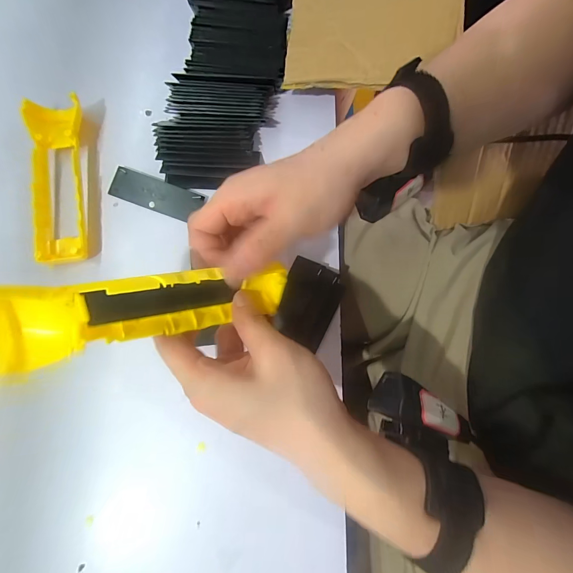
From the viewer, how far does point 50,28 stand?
0.356m

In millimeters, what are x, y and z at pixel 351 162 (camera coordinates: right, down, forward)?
(39, -76, 195)

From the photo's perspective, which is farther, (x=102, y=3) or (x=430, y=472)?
(x=102, y=3)

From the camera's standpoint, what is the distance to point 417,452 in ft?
0.651

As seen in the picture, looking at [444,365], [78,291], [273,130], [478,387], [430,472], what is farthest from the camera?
[273,130]

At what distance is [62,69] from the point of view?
354mm

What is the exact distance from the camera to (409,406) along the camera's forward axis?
222mm

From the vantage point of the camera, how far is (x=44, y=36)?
0.357 meters

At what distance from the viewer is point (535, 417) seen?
0.721 ft

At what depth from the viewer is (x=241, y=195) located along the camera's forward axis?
20.0 cm

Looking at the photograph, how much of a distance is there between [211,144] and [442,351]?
297 millimetres

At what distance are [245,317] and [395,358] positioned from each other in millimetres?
219

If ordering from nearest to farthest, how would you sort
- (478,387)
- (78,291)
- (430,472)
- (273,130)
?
(78,291) → (430,472) → (478,387) → (273,130)

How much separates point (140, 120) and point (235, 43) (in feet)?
0.402

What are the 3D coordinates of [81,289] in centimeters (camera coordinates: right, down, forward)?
(-10.4, 0.2, 16.1)

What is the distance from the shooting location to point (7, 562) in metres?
0.270

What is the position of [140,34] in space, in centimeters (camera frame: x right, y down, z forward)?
(-16.0, -27.5, 34.9)

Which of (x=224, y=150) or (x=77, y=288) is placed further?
(x=224, y=150)

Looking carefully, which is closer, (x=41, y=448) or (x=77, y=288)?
(x=77, y=288)

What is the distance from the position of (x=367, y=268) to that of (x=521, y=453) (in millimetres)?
189

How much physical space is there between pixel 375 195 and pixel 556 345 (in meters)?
0.164

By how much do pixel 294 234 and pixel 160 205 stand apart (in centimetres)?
18.6

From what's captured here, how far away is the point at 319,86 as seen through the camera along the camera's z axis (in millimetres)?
300
